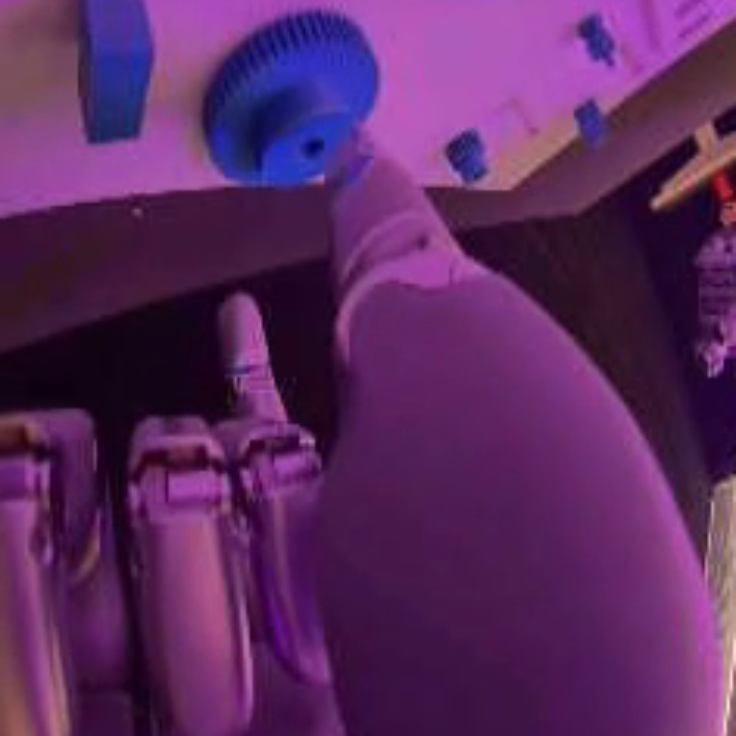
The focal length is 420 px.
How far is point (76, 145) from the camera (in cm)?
9.8
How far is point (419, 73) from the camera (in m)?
0.151
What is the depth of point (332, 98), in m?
0.116
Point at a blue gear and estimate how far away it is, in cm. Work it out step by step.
Pixel: (297, 88)
Opposite edges: (226, 172), (350, 23)
Size in pixels = √((350 - 226)² + (172 - 23)²) = 194 px
Actual size ≈ 5.4 cm
Distance = focal length × actual size / size in pixels = 420 × 5.4 / 194 = 11.7 cm
